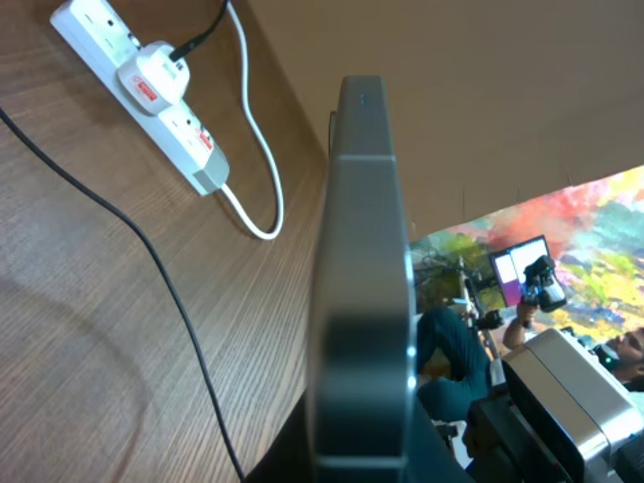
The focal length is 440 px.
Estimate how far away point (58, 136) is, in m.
0.335
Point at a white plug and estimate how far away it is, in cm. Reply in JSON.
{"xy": [153, 75], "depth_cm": 37.4}
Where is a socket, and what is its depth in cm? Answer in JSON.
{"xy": [94, 31], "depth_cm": 36.6}
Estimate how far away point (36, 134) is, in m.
0.319
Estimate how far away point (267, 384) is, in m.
0.489
